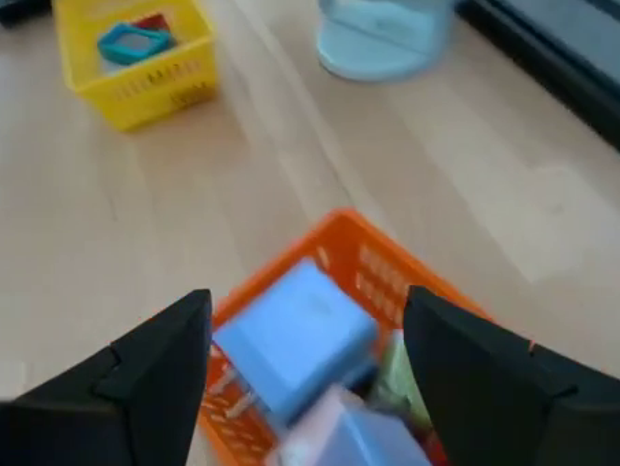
Judging from the image, how far is the pale blue block located at x=294, y=333 from point x=99, y=81?
1) 236 mm
2) 152 mm
1) 236 mm
Judging from the image, how far is point x=294, y=47 from point x=141, y=30?
1) 131 mm
2) 73 mm
3) 40 mm
1) 131 mm
Judging from the image, how far is point x=571, y=51 from point x=197, y=133?
1) 136 mm
2) 267 mm
2) 267 mm
